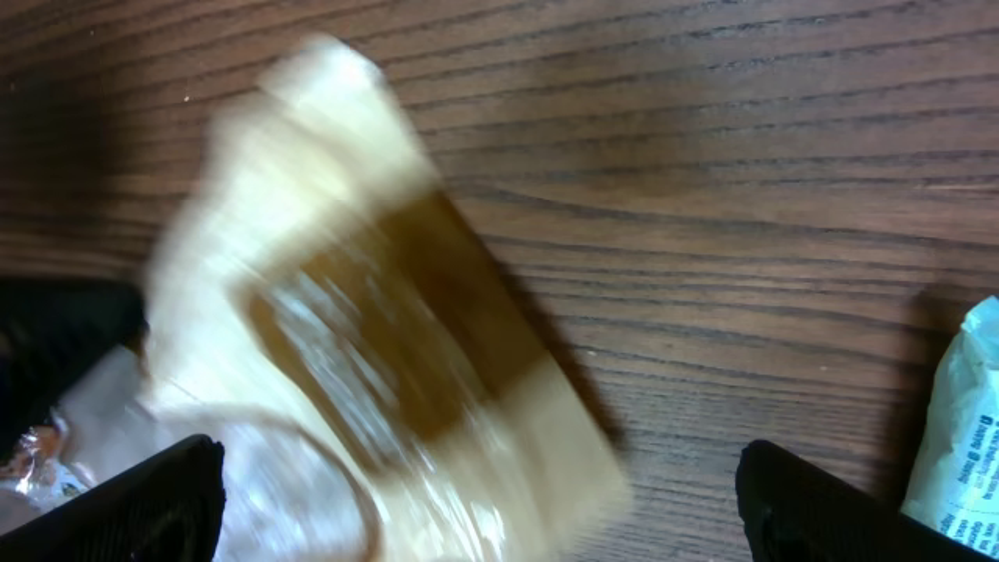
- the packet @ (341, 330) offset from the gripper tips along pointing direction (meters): 0.07
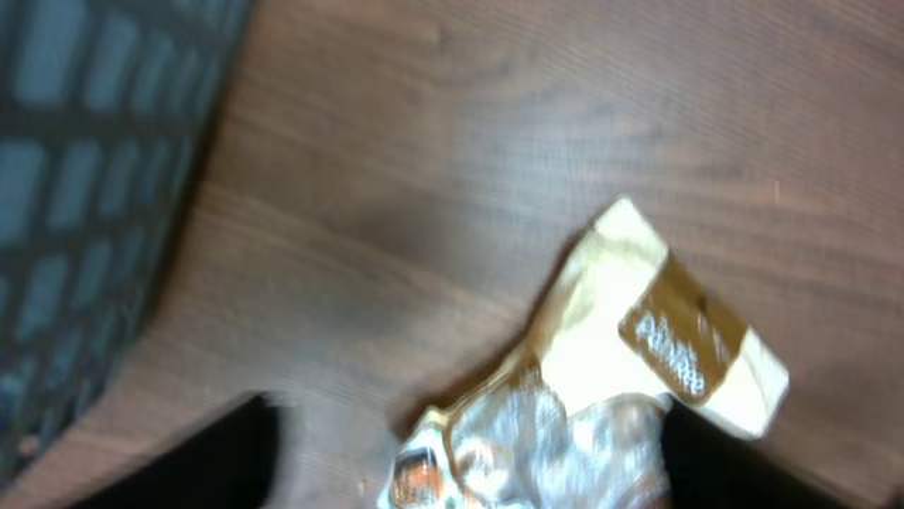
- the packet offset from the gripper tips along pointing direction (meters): 0.11
